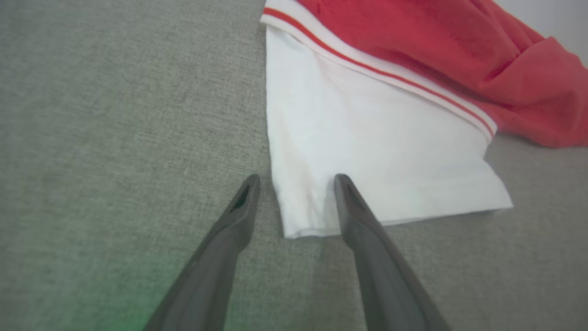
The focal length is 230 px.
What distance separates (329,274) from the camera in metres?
0.089

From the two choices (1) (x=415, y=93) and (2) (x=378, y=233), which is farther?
(1) (x=415, y=93)

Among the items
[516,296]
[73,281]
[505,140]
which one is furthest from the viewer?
[505,140]

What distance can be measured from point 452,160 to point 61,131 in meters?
0.193

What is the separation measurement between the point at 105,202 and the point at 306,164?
82mm

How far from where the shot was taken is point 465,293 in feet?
0.336

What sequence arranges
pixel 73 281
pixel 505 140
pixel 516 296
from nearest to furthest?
1. pixel 73 281
2. pixel 516 296
3. pixel 505 140

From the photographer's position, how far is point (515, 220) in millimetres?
134

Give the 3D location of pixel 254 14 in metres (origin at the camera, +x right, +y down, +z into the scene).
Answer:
(-0.026, -0.109, 0.146)

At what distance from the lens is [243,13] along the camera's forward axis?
14.3 cm

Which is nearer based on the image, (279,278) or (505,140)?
(279,278)

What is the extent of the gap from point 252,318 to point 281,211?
0.041 metres

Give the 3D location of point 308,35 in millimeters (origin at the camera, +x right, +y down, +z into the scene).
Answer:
(10, -86, 133)

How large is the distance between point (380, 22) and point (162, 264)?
0.557 ft

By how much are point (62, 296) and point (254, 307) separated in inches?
2.39

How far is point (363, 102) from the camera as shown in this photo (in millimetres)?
133

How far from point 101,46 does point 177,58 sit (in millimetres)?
35

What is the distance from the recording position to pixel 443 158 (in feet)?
0.424

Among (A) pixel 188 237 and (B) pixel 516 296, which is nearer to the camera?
(A) pixel 188 237

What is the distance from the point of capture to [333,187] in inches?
4.22

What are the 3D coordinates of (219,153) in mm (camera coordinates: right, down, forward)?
(-33, -10, 98)

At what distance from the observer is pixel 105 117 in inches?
3.56

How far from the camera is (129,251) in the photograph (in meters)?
0.075
